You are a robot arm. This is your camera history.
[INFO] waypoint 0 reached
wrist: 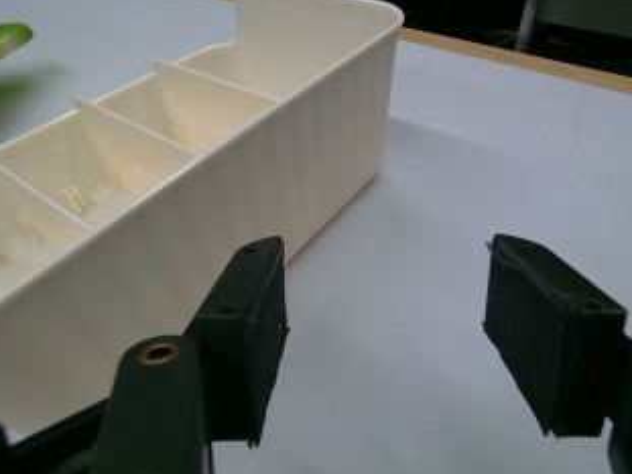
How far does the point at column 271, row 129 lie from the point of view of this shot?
~15.7 centimetres.
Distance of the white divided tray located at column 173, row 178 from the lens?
~13.1 centimetres.
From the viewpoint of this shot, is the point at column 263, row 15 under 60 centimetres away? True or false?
True.
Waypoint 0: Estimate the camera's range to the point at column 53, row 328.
~12.2 centimetres.
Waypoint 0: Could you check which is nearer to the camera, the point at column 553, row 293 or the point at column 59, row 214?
The point at column 553, row 293.
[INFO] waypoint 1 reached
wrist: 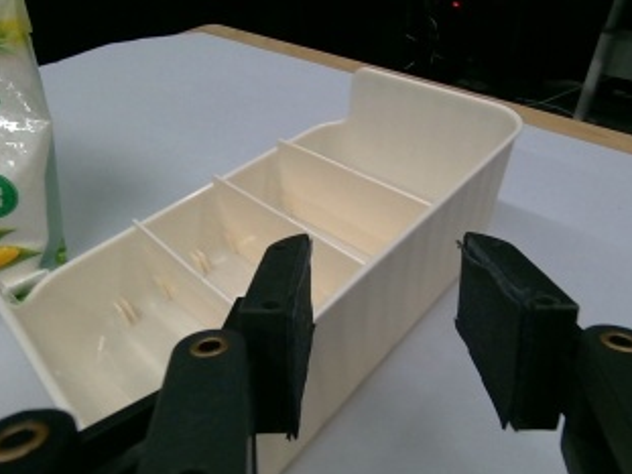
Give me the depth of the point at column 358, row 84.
~29.1 centimetres.
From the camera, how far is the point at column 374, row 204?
~25.3 centimetres.
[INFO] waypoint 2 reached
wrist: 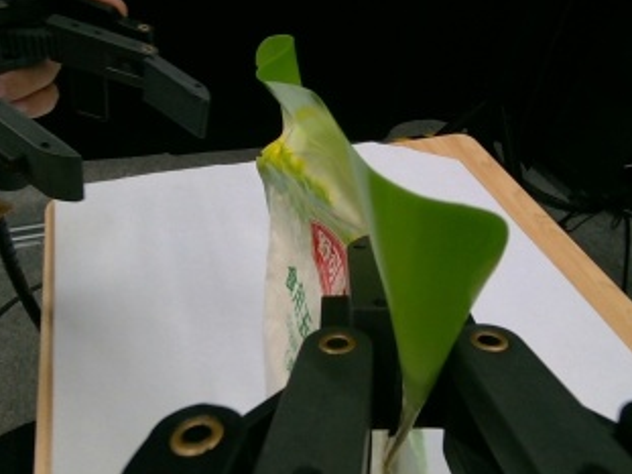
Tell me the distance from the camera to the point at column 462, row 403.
~6.9 centimetres.
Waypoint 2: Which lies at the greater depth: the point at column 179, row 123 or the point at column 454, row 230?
The point at column 179, row 123.
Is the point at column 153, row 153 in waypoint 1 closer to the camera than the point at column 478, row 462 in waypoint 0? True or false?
False.
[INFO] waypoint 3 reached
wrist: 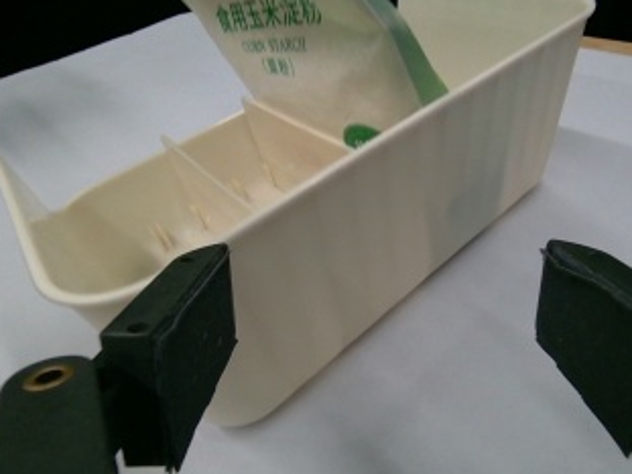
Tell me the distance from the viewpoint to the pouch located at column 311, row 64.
~18.8 centimetres.
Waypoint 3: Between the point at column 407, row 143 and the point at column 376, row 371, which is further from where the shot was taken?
The point at column 376, row 371.
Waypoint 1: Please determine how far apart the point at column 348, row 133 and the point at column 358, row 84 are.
~3.7 centimetres.
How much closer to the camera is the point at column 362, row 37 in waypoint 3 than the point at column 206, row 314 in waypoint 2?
25.1 centimetres.
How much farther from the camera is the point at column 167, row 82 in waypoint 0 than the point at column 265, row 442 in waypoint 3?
10.3 centimetres.
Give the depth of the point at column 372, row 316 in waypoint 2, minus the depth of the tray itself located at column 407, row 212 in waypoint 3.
-7.7 centimetres.
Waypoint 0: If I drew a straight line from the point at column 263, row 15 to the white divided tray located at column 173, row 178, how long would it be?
~18.1 centimetres.
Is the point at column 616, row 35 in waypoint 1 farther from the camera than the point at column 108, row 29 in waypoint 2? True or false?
True.
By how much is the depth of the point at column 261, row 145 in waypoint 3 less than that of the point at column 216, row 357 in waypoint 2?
12.6 centimetres.
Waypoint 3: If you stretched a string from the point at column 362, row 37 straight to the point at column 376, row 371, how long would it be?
~12.9 centimetres.
